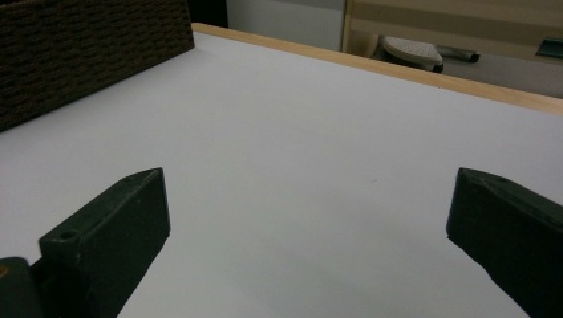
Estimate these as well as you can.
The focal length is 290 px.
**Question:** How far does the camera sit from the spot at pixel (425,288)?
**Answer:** 19.4 centimeters

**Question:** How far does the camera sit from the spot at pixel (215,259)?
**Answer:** 21.6 centimeters

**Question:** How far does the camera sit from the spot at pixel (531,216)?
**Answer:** 6.7 centimeters

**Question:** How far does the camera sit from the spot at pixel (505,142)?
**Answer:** 30.7 centimeters

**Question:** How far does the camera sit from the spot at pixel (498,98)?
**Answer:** 40.6 centimeters

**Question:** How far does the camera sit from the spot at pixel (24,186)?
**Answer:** 27.9 centimeters

